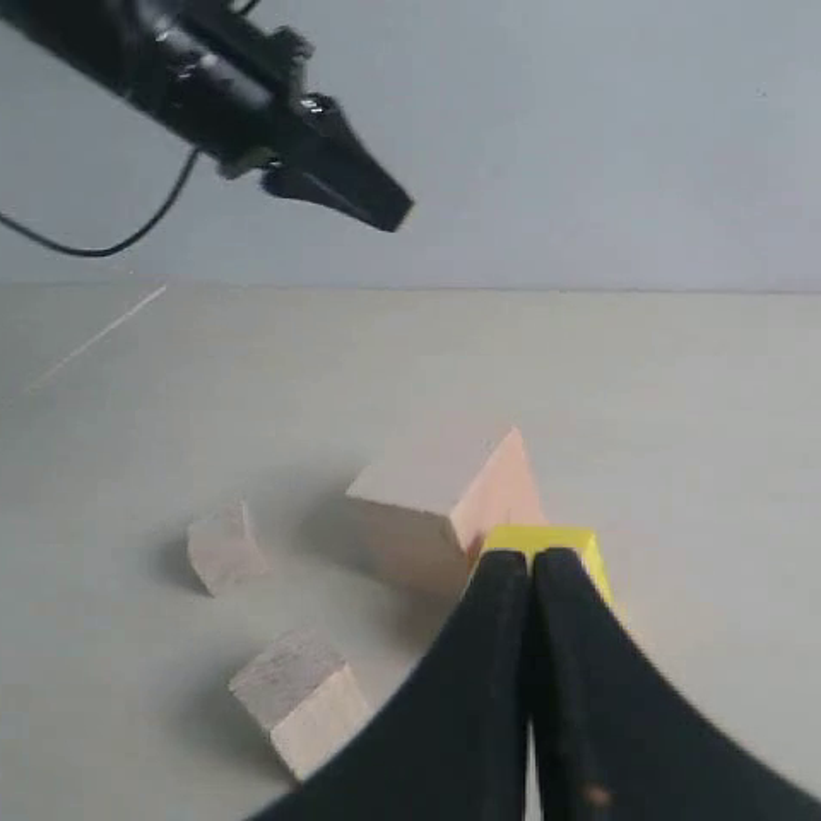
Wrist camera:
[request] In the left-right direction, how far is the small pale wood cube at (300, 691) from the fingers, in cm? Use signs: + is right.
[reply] -11.1
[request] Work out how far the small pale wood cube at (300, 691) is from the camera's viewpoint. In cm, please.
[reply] 43.4
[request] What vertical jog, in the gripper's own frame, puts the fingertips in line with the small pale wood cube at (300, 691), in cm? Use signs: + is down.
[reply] 22.9
